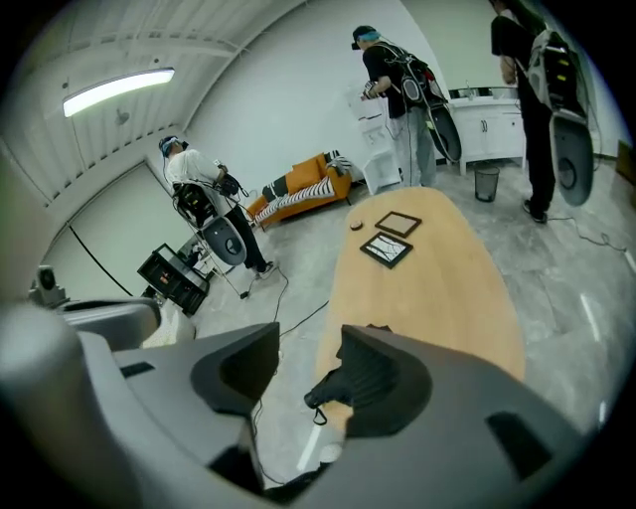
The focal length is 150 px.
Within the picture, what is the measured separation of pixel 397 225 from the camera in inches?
20.43

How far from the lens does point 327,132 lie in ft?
5.32

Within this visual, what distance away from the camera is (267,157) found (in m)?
2.08

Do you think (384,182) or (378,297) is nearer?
(378,297)

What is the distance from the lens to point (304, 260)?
143.2 cm

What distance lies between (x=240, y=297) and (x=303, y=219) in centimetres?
133.1

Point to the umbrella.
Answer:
(328, 393)

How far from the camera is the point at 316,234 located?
1.66m

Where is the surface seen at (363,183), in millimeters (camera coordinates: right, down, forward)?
(762, -1056, 1993)

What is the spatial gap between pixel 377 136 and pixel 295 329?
1.99 metres

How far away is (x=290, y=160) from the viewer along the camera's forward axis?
2036mm

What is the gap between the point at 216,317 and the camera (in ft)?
5.03

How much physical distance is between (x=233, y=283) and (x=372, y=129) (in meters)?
2.50

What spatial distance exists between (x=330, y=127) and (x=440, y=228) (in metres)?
1.94

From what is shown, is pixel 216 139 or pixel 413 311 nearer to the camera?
pixel 413 311

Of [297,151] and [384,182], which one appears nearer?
[384,182]

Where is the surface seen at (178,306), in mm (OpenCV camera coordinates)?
(-2123, 813, 1886)

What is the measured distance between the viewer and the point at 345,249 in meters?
0.59
